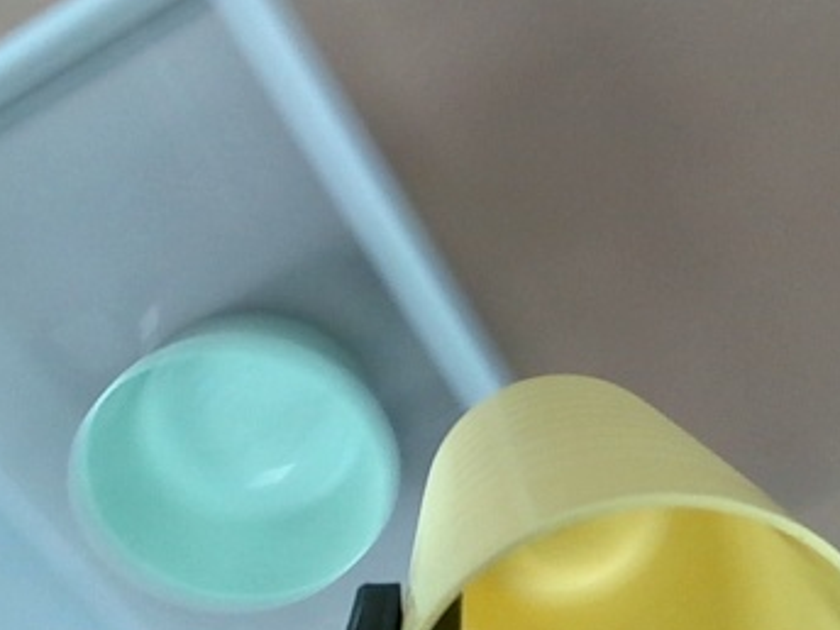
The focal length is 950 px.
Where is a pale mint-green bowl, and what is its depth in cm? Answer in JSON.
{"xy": [233, 479], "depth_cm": 41.4}
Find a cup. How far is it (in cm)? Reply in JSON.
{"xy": [631, 577], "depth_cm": 23.2}
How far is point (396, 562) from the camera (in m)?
0.446
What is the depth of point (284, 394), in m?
0.400
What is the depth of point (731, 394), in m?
0.423
